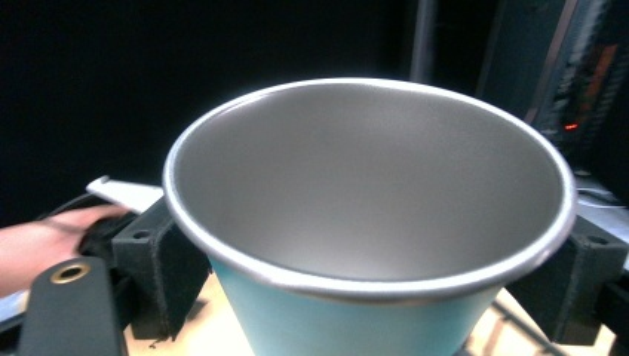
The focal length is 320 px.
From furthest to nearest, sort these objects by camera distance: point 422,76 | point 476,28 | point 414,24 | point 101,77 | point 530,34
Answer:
point 422,76 > point 414,24 > point 476,28 > point 530,34 > point 101,77

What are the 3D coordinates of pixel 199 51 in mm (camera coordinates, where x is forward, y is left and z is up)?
(1002, 357, 395)

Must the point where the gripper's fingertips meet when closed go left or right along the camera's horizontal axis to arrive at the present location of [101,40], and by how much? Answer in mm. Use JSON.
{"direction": "left", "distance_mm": 572}

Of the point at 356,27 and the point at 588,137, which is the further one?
the point at 588,137

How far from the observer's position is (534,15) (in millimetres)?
1099

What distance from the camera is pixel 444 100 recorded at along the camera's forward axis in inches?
4.07

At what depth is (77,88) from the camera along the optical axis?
0.857 meters

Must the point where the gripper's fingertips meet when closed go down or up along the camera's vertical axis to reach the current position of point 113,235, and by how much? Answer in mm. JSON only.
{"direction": "down", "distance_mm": 45}

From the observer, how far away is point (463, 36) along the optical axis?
1.254 meters

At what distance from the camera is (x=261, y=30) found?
1.087 m

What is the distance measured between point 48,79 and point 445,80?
137.6 centimetres

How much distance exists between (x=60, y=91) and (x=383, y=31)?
114.9 centimetres

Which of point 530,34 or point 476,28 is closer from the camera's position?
point 530,34

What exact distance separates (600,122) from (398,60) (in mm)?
1085

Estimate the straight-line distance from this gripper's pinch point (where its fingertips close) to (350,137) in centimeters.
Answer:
2.8

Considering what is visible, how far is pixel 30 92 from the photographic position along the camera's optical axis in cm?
80.5

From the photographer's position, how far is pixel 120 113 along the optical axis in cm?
93.5

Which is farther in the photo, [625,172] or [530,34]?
[625,172]

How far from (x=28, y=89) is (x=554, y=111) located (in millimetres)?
2135

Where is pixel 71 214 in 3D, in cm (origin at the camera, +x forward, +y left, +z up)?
(30.4, 23.0, -3.5)

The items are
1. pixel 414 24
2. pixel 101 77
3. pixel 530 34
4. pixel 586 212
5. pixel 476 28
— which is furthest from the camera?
pixel 586 212

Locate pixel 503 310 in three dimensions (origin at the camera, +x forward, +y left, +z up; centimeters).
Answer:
(34.3, -20.3, -14.3)

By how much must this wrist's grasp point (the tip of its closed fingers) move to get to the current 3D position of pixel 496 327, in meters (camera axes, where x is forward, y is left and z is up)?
(0.213, -0.176, -0.145)

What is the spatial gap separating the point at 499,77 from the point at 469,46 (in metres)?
0.166

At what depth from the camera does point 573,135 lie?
1661 mm

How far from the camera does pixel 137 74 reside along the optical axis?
3.038 ft

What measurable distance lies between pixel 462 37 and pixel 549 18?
279mm
